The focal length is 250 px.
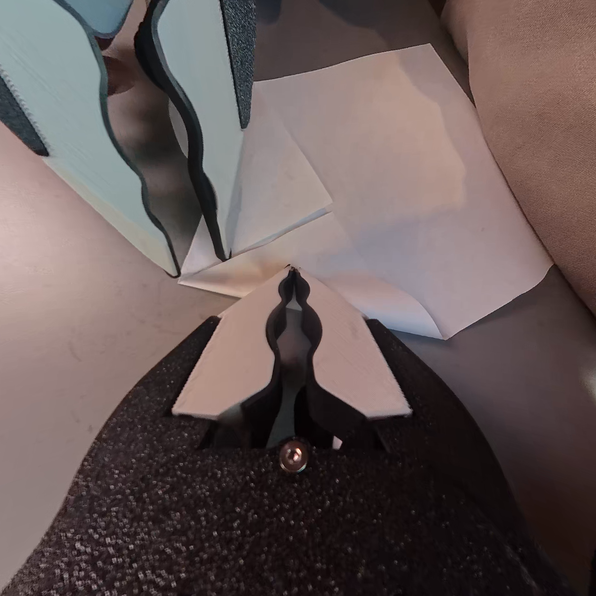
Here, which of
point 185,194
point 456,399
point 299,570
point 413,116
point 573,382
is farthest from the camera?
point 413,116

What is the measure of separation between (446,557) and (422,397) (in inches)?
1.32

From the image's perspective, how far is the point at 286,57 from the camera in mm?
191

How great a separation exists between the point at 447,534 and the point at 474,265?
7.27 inches

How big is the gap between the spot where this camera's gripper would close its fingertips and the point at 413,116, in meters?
0.17

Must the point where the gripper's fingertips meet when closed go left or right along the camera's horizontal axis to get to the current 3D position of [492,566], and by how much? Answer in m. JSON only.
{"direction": "right", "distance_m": 0.030}

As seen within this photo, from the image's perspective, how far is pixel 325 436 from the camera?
5.38 inches

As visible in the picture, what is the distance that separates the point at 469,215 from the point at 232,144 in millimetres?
179

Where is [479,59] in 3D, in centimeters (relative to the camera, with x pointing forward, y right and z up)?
(20.5, 14.9, 19.6)

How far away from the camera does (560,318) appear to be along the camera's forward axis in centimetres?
18.5

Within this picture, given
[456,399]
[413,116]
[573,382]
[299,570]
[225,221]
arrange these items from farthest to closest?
[413,116]
[573,382]
[225,221]
[456,399]
[299,570]

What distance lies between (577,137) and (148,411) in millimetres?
267

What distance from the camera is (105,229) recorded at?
0.14 meters

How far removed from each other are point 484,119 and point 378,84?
0.311 feet

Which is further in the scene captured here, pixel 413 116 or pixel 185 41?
pixel 413 116

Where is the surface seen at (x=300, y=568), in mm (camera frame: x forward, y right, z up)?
(39, 0, -42)

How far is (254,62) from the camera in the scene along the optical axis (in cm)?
18.5

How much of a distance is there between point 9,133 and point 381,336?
0.742ft

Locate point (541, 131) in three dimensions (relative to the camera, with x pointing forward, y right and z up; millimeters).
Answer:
(174, 169, 116)

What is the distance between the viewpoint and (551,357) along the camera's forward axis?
176mm

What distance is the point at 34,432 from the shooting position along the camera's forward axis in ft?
0.38

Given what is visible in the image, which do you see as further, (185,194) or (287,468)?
(185,194)

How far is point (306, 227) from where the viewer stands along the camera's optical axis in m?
0.16

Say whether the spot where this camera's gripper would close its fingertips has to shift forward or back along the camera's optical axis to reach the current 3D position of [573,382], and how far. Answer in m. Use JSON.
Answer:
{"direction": "forward", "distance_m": 0.022}

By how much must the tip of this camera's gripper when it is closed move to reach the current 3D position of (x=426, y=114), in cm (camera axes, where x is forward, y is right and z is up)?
(5.3, 10.6, 13.7)

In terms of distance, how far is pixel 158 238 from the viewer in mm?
112

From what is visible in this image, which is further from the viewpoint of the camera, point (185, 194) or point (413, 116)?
point (413, 116)
